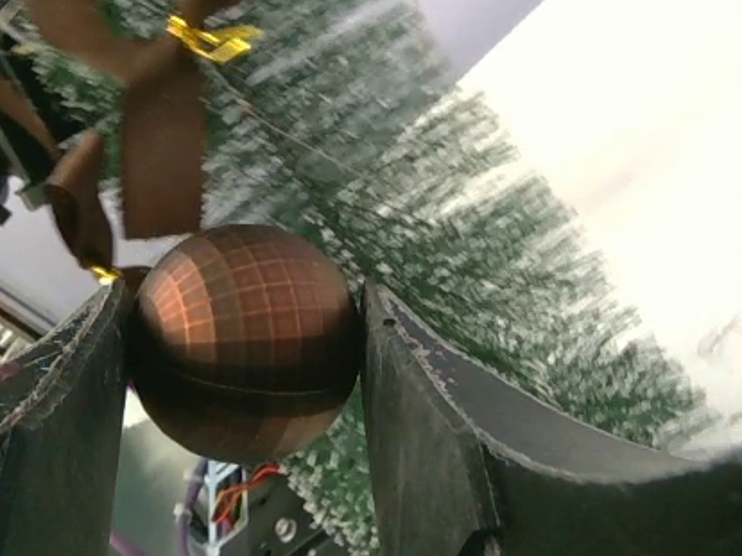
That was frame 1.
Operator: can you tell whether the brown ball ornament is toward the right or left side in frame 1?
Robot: Left
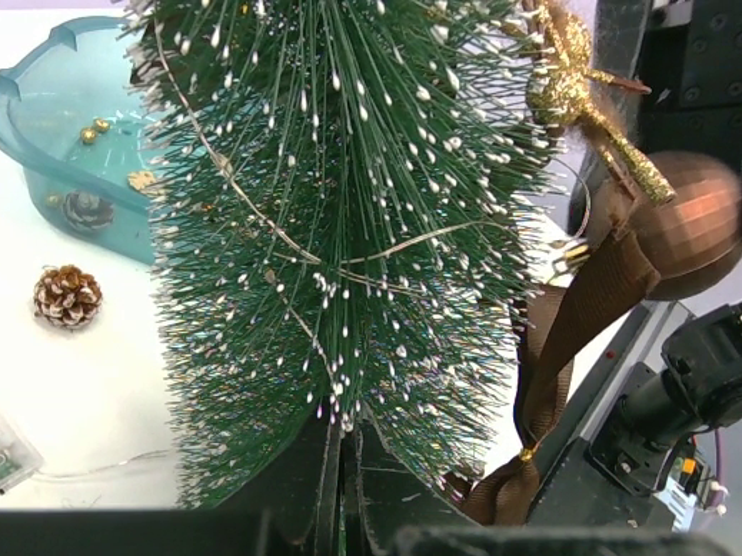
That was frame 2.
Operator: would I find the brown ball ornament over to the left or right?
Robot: Right
